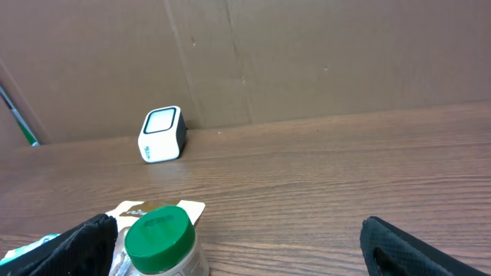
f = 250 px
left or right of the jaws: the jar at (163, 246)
left
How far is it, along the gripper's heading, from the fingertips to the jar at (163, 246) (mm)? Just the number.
90
